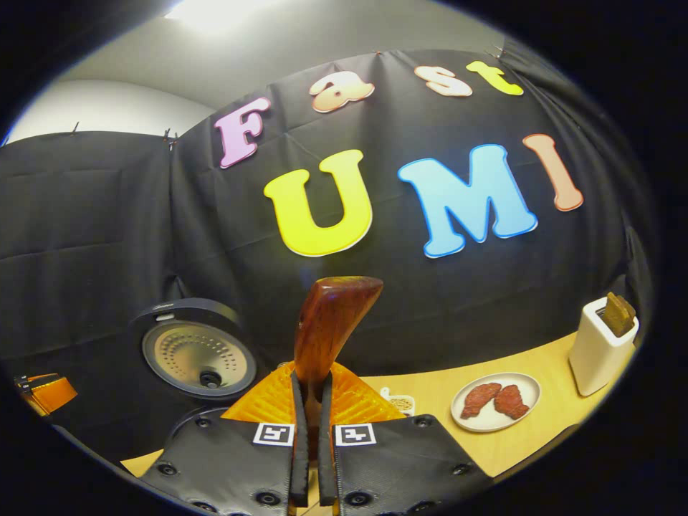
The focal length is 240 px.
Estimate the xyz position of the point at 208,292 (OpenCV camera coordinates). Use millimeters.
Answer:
(-519, 150, 767)

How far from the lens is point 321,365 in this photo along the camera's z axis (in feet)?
0.323

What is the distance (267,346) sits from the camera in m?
0.739

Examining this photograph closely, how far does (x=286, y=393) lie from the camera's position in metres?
0.090

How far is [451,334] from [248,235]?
2.466ft

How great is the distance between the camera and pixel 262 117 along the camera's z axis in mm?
735

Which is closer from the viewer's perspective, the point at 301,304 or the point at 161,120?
the point at 301,304

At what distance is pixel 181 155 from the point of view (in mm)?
836

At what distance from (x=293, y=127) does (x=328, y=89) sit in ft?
0.792

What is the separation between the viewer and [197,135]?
82.2 centimetres

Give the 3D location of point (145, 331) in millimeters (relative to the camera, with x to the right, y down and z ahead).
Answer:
(-291, 126, 230)

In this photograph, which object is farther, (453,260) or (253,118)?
(253,118)

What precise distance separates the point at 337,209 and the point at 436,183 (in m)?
0.309

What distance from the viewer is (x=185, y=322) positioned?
0.255 meters

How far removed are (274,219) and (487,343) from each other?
0.829 metres

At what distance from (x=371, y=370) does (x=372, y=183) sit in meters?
0.661

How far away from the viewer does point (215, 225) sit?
76.2 centimetres

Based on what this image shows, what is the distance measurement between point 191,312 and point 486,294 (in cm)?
70.8

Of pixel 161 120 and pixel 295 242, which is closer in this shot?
pixel 295 242

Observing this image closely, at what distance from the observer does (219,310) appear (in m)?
0.276

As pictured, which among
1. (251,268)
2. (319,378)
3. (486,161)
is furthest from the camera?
(251,268)

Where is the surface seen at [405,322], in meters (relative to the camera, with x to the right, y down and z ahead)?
(0.187, 0.211, 0.639)

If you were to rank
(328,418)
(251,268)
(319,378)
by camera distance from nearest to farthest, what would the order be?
(328,418) → (319,378) → (251,268)
